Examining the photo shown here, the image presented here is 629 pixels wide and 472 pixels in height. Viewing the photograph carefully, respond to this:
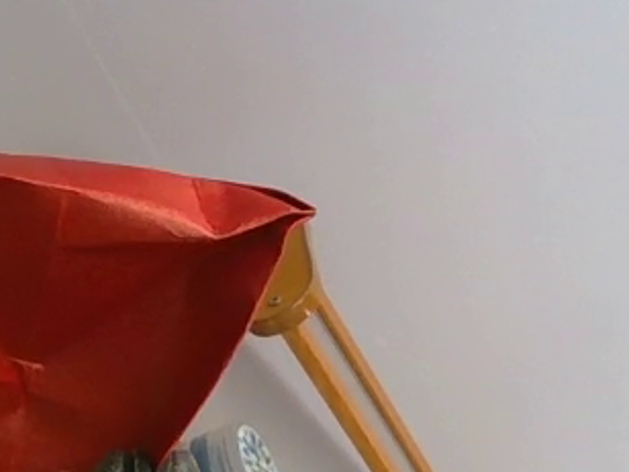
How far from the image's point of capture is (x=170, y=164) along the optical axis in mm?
558

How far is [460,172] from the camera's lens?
57.1 centimetres

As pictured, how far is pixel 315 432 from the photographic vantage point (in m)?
0.641

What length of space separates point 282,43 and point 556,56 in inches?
6.30

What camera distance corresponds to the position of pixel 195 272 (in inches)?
5.57

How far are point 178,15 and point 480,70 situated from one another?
0.181m

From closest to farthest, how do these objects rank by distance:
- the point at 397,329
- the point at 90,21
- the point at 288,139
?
the point at 90,21 < the point at 288,139 < the point at 397,329

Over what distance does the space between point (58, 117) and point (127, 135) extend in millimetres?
45

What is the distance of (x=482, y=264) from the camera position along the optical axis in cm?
59.5

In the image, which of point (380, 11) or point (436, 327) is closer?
point (380, 11)

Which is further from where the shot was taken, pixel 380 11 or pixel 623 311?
pixel 623 311

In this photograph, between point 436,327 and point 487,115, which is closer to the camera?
point 487,115

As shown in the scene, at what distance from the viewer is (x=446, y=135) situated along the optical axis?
562 mm

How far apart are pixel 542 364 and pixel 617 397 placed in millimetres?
61

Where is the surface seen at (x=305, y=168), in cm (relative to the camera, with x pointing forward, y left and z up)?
(56.3, 0.8, 4.1)

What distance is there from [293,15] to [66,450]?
1.375 feet

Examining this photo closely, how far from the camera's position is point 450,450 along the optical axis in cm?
65.4

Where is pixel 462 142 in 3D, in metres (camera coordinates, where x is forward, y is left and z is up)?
(0.564, -0.088, 0.056)

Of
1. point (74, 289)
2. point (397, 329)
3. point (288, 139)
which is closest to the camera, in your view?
point (74, 289)

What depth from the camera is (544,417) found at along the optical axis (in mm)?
645

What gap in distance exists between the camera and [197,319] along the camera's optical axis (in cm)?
14.0

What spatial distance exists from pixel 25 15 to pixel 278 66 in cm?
15.3

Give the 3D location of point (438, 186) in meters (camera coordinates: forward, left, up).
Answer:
(0.574, -0.075, 0.029)
